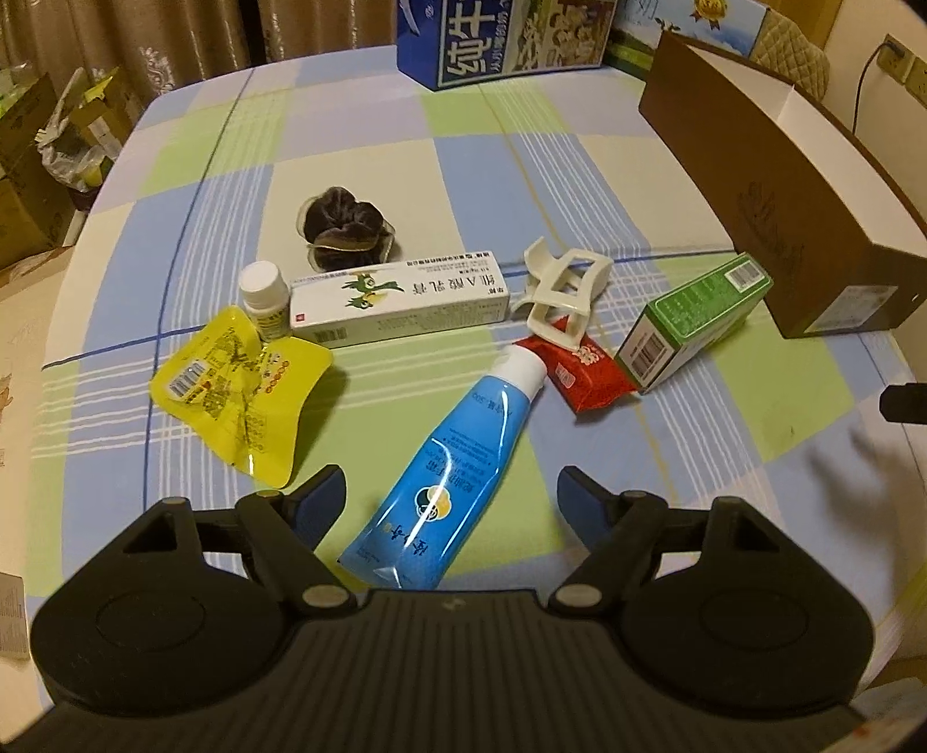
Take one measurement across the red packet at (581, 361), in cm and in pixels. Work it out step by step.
Actual size ≈ 3.3 cm
Edges: (554, 385), (599, 347)
Size in pixels = sqrt((599 - 554)^2 + (385 - 347)^2) = 59 px
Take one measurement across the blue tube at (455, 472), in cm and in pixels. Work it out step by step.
Actual size ≈ 4.1 cm
Edges: (421, 447), (490, 498)
Size in pixels = sqrt((490 - 421)^2 + (498 - 447)^2) = 86 px
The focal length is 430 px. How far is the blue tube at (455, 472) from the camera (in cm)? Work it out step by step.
Distance from the camera = focal length * actual size / size in pixels = 430 * 4.1 / 86 = 20.5 cm
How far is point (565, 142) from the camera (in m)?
0.37
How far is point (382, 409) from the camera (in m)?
0.23
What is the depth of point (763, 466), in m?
0.22
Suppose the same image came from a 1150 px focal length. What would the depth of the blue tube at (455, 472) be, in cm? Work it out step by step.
Distance from the camera = focal length * actual size / size in pixels = 1150 * 4.1 / 86 = 54.8 cm
